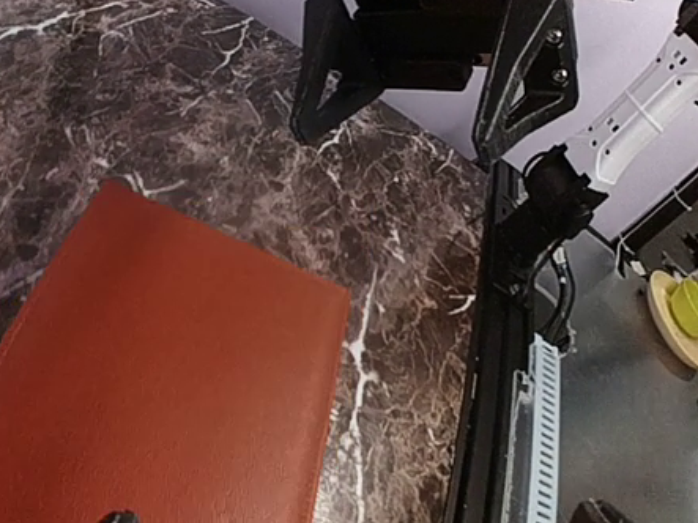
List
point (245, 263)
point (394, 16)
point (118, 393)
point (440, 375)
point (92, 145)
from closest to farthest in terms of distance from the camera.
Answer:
point (118, 393), point (394, 16), point (245, 263), point (92, 145), point (440, 375)

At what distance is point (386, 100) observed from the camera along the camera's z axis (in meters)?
0.79

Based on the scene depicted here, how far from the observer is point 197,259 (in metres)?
0.30

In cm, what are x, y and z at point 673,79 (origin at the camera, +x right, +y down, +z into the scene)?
(33.0, -18.4, 46.0)

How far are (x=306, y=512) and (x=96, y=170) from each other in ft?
1.05

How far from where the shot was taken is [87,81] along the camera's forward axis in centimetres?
46.4

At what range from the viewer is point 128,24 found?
0.55m

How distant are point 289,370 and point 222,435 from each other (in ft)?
0.18

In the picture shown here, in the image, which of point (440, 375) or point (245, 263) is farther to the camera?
point (440, 375)

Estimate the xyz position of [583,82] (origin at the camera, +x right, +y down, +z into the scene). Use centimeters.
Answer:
(34.1, -25.9, 70.7)

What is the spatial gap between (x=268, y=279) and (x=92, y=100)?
0.29 meters

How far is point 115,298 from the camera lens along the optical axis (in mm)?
258

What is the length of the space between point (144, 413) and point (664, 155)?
0.81 m

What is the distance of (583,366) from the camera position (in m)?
0.60

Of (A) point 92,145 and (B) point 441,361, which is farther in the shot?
(B) point 441,361

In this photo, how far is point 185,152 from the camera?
477 millimetres

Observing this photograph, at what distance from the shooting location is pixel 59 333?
232mm

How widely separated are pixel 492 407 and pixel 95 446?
37.2 cm

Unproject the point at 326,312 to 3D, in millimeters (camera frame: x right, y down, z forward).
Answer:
(-13, 31, 327)

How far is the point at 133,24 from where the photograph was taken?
0.55 m

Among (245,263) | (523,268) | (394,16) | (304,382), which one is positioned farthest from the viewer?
(523,268)

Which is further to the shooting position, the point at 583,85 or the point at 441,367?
the point at 583,85

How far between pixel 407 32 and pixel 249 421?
210 mm
